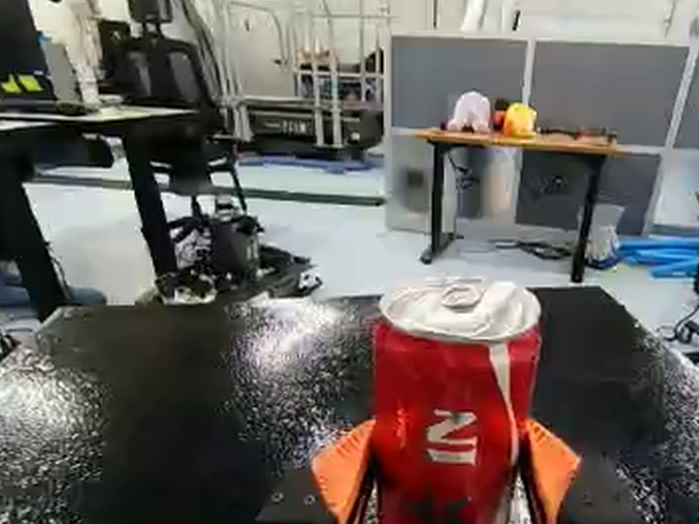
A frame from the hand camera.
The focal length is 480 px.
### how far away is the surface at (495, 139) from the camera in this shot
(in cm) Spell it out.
Two hundred forty-seven centimetres

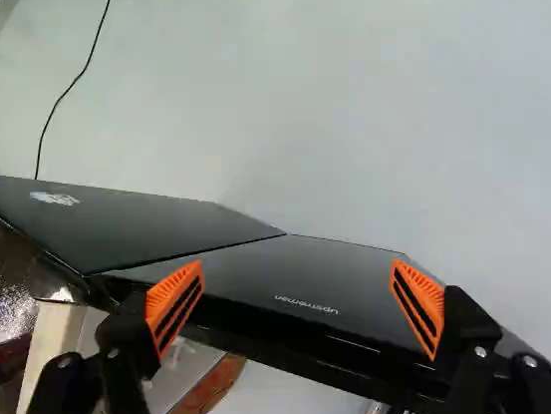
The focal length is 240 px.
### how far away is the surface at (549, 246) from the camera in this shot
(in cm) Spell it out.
Seventy-one centimetres

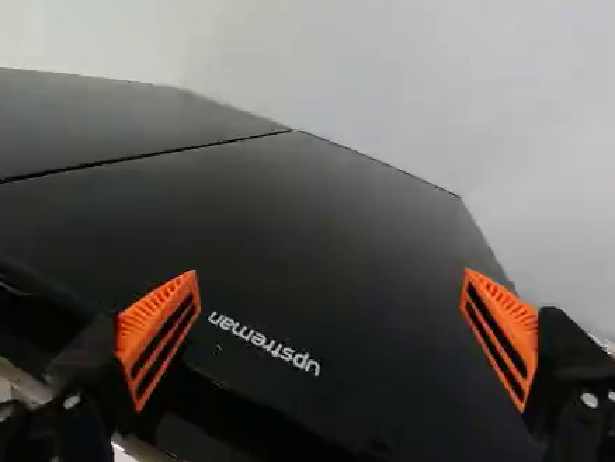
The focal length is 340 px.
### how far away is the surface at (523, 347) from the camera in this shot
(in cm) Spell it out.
Twelve centimetres

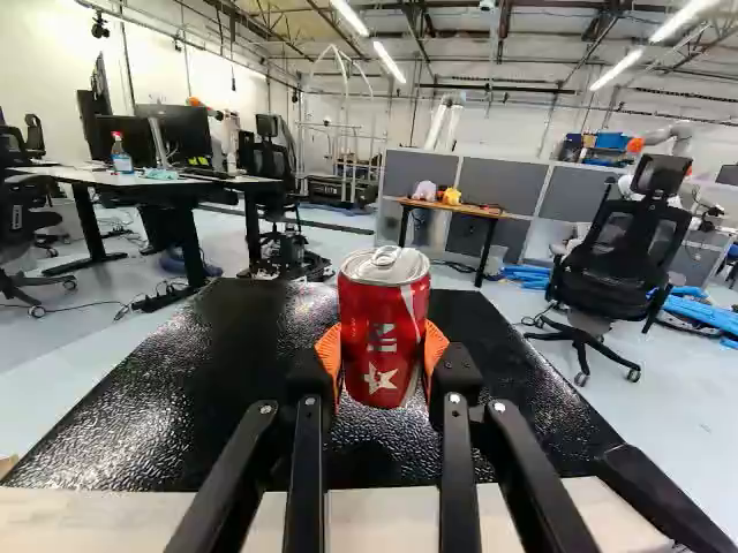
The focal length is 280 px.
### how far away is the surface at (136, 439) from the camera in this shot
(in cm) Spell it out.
Twenty centimetres

